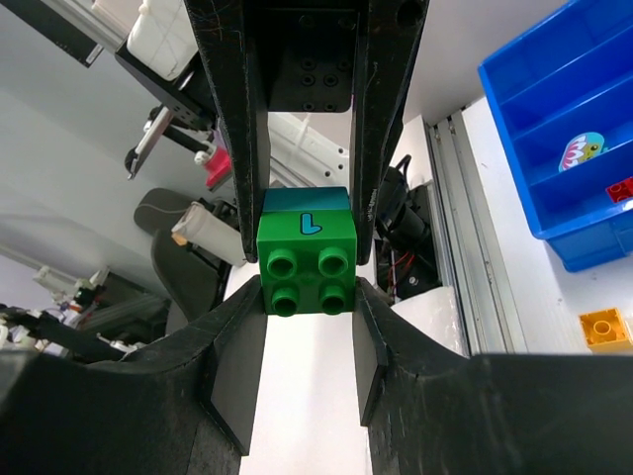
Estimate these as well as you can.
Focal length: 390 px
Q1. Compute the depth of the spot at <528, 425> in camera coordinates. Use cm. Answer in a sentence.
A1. I'd estimate 3.0 cm.

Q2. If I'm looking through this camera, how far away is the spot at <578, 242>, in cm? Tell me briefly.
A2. Approximately 36.9 cm.

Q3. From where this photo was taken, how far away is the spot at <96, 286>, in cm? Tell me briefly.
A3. Approximately 251.2 cm.

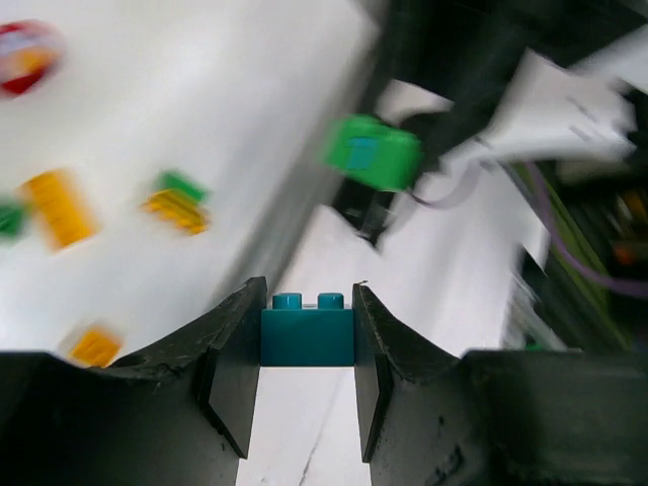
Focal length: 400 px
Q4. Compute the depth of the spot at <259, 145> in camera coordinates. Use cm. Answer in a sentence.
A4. I'd estimate 50.4 cm.

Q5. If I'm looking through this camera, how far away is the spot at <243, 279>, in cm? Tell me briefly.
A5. Approximately 47.5 cm.

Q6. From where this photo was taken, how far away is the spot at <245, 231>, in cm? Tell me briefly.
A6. Approximately 47.7 cm.

